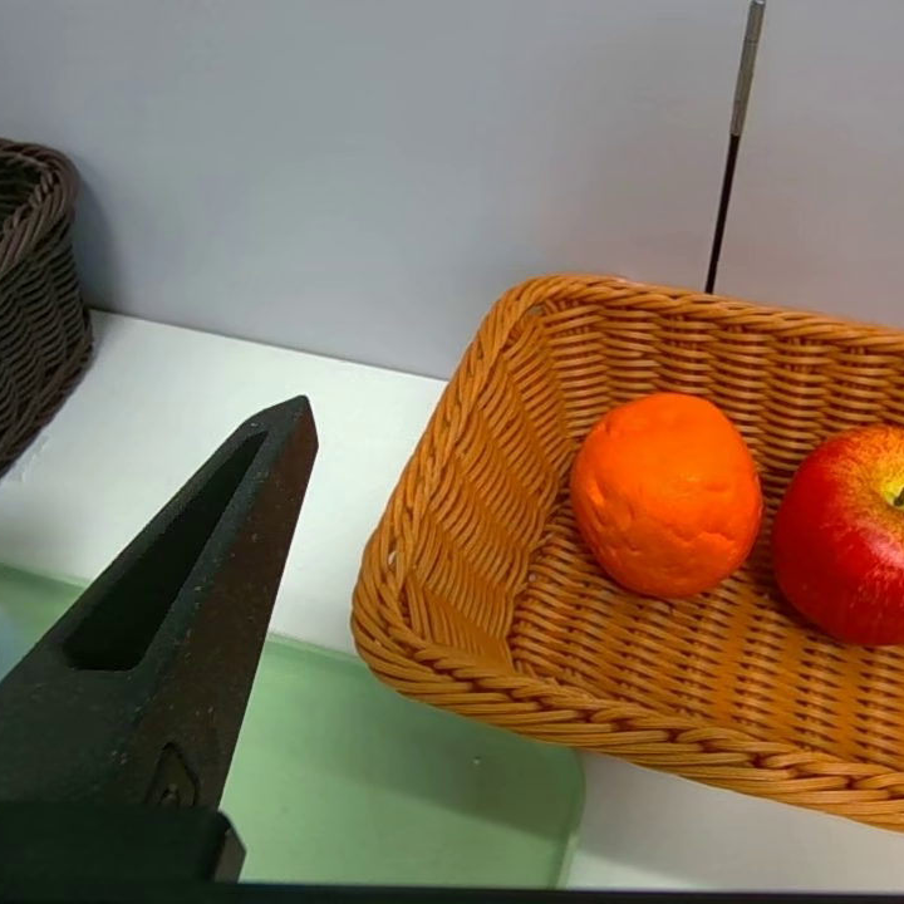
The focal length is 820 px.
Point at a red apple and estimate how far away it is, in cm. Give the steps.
Position in the image: (878, 573)
Edge pixels: (828, 439), (902, 643)
Apparent size = √((902 − 828)² + (643 − 439)²) = 217 px
Real size ≈ 7.8 cm
Depth = focal length × real size ÷ apparent size = 820 × 7.8 ÷ 217 = 29.5 cm
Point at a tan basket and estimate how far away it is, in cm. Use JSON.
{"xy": [699, 686], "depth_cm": 31.3}
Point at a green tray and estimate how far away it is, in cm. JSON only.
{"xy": [387, 792], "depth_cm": 30.3}
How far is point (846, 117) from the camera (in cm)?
27.3
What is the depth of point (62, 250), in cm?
38.6
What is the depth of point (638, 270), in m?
0.348
